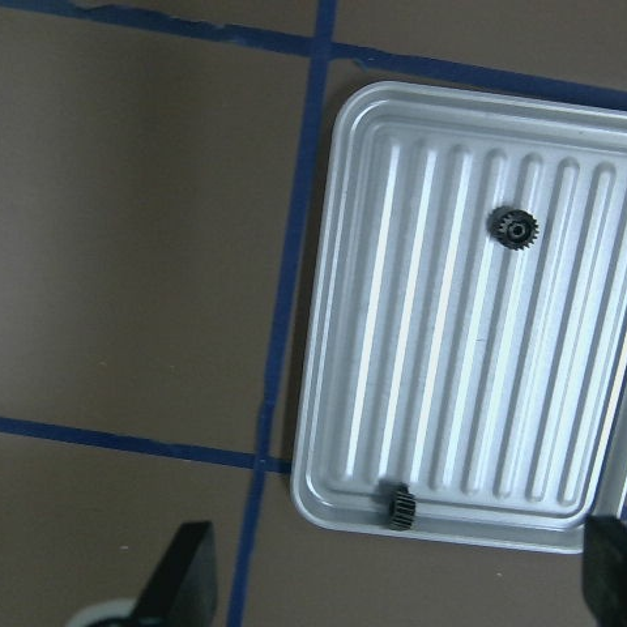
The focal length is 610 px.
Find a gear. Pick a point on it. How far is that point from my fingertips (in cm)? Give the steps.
Where the fingertips would meet: pixel (394, 532), depth ≈ 16.0 cm
Gear: pixel (514, 229), depth ≈ 33.7 cm
Ahead = object depth - fingertip depth = 33.7 - 16.0 = 17.7 cm
Right of the fingertips ≈ 7.9 cm
Down from the fingertips ≈ -10.4 cm
Distance = √(ahead² + right² + down²) = √(17.7² + 7.9² + (-10.4)²) = 22.0 cm
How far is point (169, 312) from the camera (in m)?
0.353
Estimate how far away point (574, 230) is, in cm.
34.2
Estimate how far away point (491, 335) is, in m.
0.355
